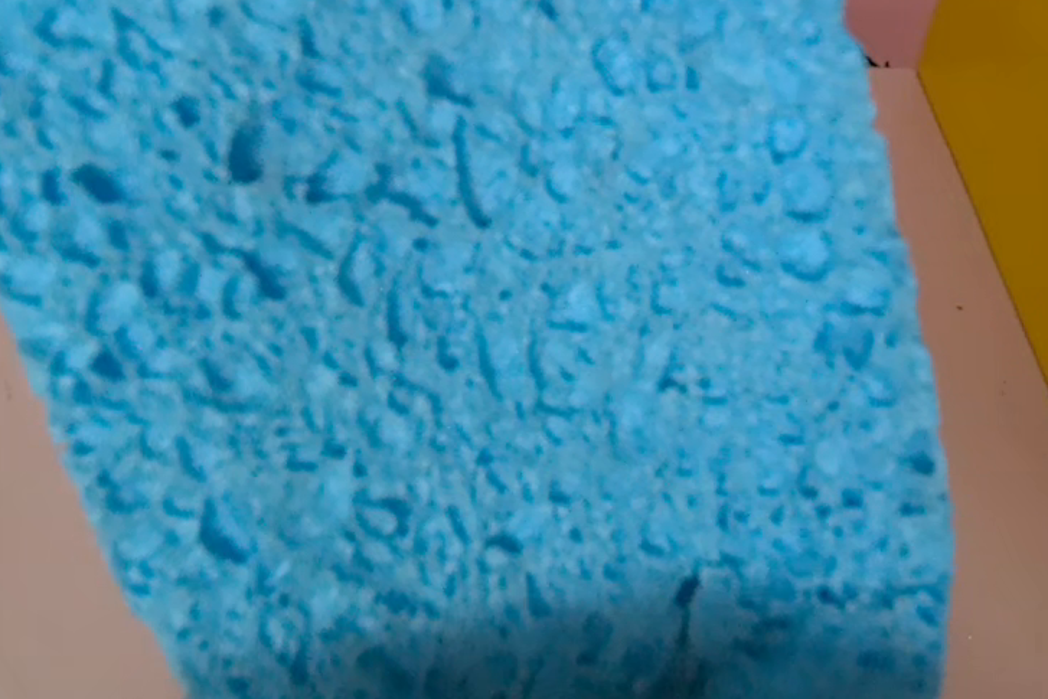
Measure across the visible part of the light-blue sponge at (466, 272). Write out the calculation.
Real size ≈ 6.4 cm
Edges: (38, 393), (886, 155)
Size in the image = √((886 − 38)² + (393 − 155)²) = 881 px
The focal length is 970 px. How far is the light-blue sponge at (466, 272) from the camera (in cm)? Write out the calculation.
Depth = focal length × real size ÷ size in the image = 970 × 6.4 ÷ 881 = 7.0 cm
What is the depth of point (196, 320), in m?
0.069
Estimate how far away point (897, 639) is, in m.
0.079
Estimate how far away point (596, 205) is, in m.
0.074
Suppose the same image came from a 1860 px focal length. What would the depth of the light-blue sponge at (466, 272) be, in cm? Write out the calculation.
Depth = focal length × real size ÷ size in the image = 1860 × 6.4 ÷ 881 = 13.5 cm
